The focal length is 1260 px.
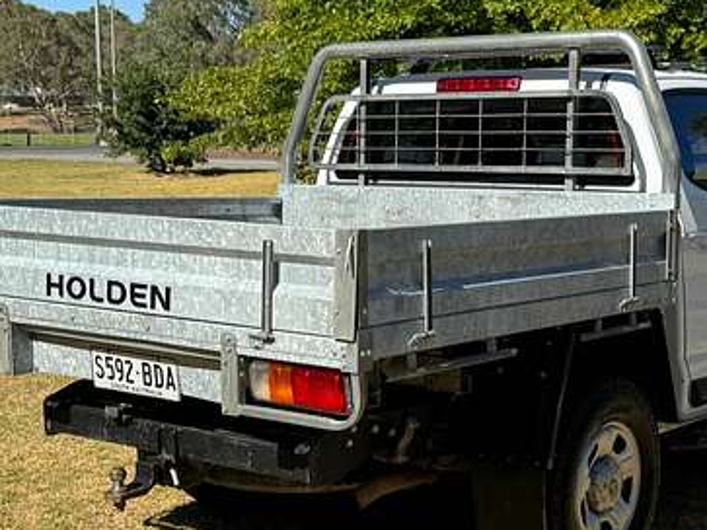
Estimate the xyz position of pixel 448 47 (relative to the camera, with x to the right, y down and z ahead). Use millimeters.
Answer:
(437, -991, 5789)

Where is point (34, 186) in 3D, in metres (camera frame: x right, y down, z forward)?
(-7.39, -1.82, 29.84)

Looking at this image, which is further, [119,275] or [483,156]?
[483,156]

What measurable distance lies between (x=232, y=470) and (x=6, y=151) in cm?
4941

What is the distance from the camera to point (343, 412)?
3.69 metres

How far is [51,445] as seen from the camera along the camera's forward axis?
22.8 feet

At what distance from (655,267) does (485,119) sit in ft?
4.65

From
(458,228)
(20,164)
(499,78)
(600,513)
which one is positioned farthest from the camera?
(20,164)

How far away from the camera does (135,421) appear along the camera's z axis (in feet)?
14.8

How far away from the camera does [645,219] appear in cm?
464

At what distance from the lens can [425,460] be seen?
436cm

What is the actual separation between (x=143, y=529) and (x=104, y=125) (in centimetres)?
2913

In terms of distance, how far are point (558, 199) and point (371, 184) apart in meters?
1.19

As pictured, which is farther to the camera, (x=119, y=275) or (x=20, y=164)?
(x=20, y=164)

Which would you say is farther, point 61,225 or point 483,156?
point 483,156

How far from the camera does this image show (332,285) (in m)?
3.60

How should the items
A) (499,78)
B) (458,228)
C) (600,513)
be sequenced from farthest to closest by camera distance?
(499,78)
(600,513)
(458,228)

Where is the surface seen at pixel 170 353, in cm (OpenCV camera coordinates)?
(-60, 29, 417)

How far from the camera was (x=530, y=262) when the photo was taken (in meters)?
4.13

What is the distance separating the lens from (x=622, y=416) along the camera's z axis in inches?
188

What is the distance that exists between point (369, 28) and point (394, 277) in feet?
40.4

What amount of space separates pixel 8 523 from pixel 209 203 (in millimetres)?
1727

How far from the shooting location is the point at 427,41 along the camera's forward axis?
5.90m
